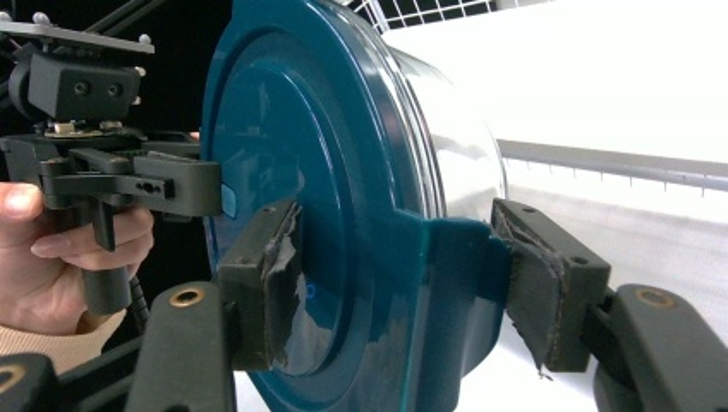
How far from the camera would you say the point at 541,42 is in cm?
54.4

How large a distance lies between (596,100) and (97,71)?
1.632 feet

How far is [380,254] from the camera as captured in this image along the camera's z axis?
75 mm

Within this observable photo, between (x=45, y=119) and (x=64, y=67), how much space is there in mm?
31

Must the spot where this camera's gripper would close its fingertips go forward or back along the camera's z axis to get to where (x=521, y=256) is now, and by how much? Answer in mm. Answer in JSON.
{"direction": "back", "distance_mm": 33}

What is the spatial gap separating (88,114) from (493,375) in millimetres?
345

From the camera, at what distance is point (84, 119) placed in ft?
0.669

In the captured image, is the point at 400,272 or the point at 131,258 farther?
the point at 131,258

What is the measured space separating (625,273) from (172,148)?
35.0cm

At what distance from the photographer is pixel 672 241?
307mm

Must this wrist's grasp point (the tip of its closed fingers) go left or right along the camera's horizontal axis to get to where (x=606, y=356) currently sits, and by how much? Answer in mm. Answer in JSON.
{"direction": "right", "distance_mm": 33}

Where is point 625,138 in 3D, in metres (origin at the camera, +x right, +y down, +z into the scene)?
(0.286, -0.074, 0.404)

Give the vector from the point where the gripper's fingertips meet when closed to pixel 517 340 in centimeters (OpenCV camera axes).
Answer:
(12.6, 11.2, 21.3)

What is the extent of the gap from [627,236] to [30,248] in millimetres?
438

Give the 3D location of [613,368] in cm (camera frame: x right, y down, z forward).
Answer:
(4.2, 2.7, 6.2)

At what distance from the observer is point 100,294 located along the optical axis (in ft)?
0.768

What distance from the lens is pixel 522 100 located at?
50.9cm

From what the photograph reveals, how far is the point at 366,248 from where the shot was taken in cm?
7.9

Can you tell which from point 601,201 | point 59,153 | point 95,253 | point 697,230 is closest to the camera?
point 59,153

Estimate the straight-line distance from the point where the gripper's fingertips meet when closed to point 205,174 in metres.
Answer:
0.089

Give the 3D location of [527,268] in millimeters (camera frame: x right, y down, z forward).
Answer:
(34, 13, 78)

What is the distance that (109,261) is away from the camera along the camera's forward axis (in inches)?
8.85

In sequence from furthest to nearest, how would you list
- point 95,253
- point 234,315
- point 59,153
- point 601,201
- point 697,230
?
point 601,201 → point 697,230 → point 95,253 → point 59,153 → point 234,315

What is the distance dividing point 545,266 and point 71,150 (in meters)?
0.211

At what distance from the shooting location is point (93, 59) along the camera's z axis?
0.669 ft

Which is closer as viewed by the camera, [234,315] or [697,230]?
[234,315]

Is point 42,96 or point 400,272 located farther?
point 42,96
